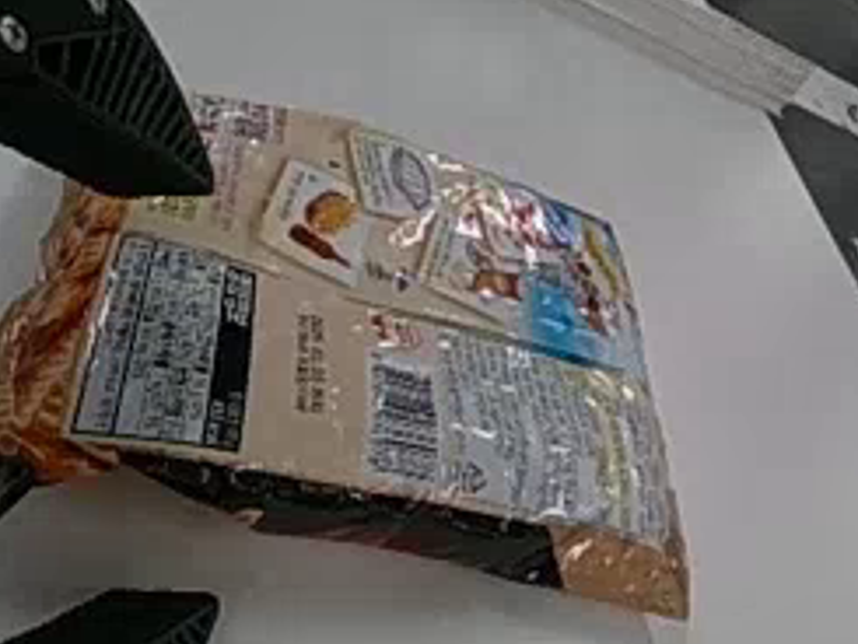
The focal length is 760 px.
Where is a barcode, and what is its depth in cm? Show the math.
Pixel: (407, 421)
Edge pixels: (372, 421), (436, 421)
Size in the image = 436 - 372 = 64 px
Actual size ~ 1.8 cm
Depth = focal length * actual size / size in the image = 760 * 1.8 / 64 = 21.4 cm
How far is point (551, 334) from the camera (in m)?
0.259
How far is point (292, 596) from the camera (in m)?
0.203
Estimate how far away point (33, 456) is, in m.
0.163
